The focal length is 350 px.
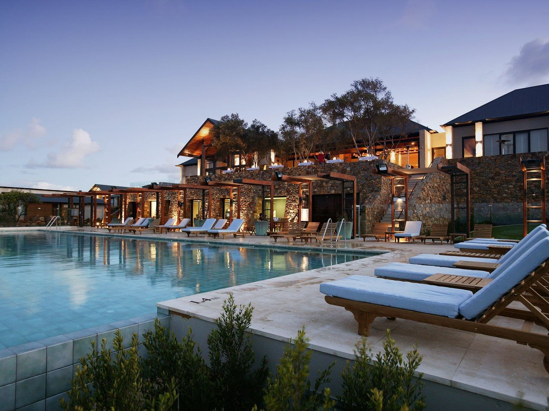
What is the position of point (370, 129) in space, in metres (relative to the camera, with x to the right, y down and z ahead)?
(6.37, -5.03, 23.25)

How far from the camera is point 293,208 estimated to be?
21.5m

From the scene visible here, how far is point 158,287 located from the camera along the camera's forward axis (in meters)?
5.99

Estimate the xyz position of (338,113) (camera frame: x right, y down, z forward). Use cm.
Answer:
(418, -598, 2283)

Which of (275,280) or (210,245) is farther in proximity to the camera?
(210,245)

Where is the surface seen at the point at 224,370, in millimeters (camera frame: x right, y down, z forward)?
(-377, 1240, 2627)

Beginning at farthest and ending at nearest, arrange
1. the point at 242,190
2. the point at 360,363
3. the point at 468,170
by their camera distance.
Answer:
the point at 242,190 → the point at 468,170 → the point at 360,363

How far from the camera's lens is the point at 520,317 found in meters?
2.90

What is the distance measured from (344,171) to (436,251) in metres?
11.1

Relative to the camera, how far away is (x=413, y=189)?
18.8m

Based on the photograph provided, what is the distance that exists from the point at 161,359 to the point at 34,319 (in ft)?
8.61

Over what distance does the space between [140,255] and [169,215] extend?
18517 millimetres

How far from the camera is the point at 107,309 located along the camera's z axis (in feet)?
15.5

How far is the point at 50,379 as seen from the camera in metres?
2.74

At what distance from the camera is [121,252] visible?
1129cm

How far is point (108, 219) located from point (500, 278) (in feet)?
88.6

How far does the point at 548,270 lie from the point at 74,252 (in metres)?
12.4

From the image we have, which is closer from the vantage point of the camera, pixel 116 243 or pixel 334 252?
pixel 334 252

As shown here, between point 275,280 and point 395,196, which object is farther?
point 395,196

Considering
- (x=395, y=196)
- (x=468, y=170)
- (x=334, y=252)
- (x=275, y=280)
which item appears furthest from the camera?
(x=395, y=196)

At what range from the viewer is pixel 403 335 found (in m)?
2.95

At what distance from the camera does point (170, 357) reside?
2.56m

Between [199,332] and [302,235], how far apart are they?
1064 centimetres
